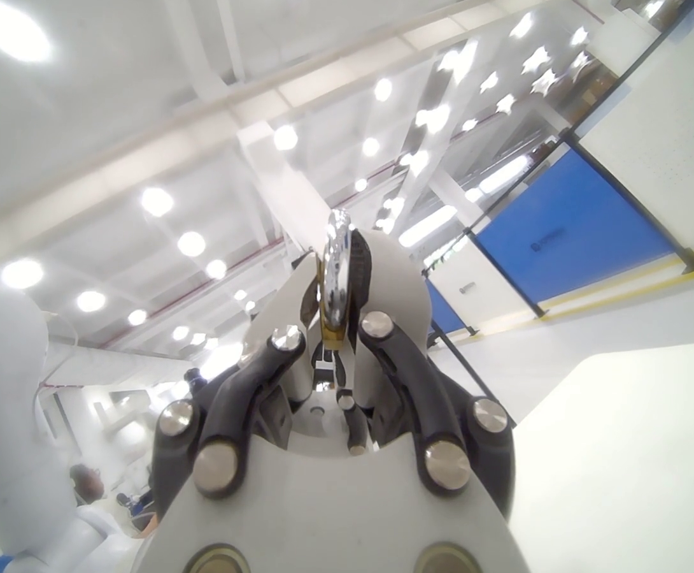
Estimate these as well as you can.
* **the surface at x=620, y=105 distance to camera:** 1.628 meters.
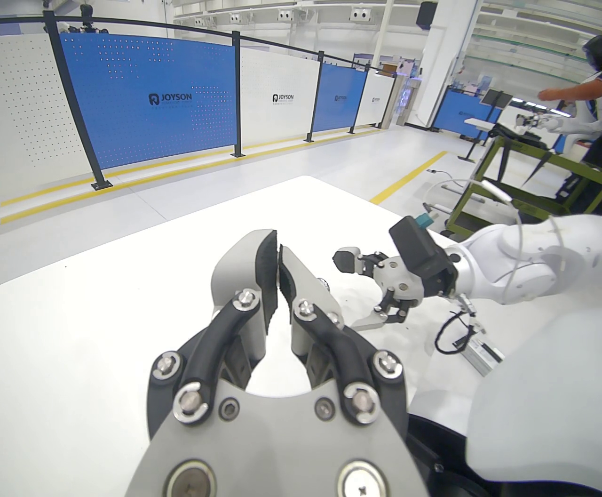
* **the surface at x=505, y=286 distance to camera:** 0.271 meters.
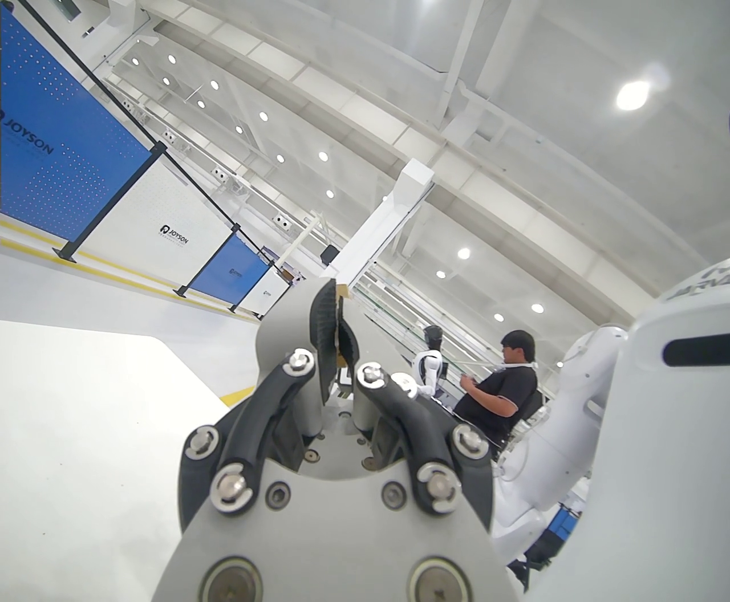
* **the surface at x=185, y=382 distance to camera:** 0.579 meters.
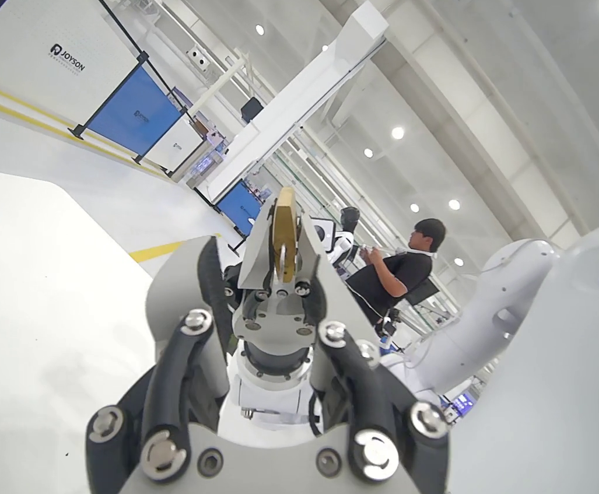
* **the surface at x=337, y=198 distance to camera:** 7.651 meters.
